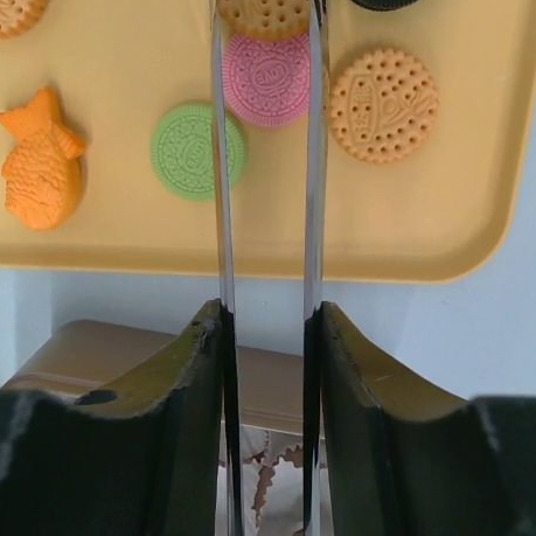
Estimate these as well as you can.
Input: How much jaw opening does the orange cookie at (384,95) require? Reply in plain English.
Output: Edge to edge, the orange cookie at (384,95) spans 1.8 inches.
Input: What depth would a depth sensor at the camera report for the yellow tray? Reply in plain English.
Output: The z-distance from the camera to the yellow tray is 7.8 inches.
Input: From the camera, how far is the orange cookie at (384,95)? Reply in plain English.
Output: The orange cookie at (384,95) lies at roughly 7.6 inches from the camera.
